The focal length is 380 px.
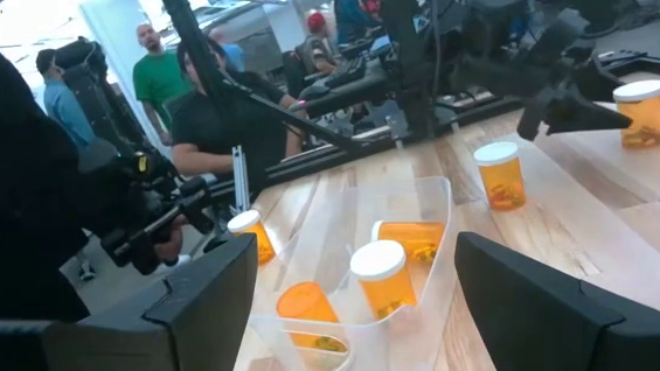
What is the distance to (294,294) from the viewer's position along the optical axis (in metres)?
0.30

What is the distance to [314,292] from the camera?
0.29m

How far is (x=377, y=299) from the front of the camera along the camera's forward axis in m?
0.30

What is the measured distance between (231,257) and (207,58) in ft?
2.36

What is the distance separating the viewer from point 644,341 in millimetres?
52

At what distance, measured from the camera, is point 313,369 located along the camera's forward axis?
0.30m

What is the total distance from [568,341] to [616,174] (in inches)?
17.19

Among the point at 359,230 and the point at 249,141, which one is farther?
the point at 249,141

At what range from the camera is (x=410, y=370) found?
285 millimetres

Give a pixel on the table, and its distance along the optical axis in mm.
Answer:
(338,186), 682 mm

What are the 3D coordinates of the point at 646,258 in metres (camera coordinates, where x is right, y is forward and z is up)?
(0.247, 0.300, -0.057)

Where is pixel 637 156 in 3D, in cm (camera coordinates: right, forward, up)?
(34.2, 42.6, 3.2)

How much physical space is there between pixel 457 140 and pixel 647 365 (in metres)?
0.64

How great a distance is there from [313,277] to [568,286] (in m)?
0.39

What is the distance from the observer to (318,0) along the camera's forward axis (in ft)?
13.41

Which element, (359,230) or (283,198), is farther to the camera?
(283,198)

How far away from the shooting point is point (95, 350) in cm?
4.2

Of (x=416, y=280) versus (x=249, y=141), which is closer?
(x=416, y=280)
